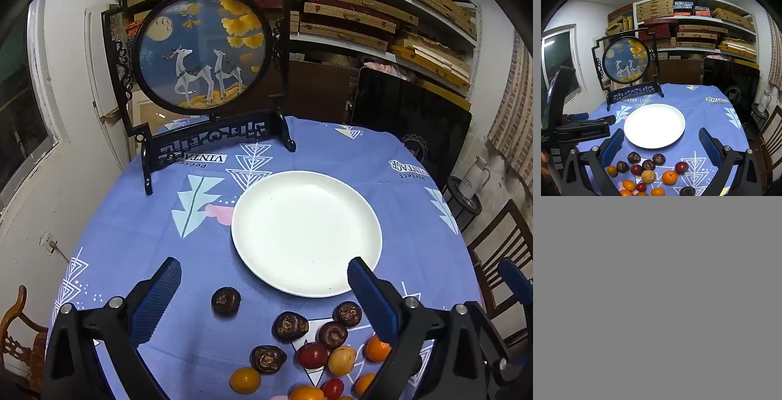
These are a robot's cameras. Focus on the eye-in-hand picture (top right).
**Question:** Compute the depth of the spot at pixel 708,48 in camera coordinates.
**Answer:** about 96.3 centimeters

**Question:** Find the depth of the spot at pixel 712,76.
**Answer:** about 103.1 centimeters

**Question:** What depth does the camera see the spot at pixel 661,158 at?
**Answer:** about 25.2 centimeters

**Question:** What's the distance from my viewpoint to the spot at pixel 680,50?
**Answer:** about 113.2 centimeters

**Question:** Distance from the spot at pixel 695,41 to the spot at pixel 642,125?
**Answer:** about 118.3 centimeters

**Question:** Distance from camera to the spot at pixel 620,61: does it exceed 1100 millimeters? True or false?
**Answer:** false

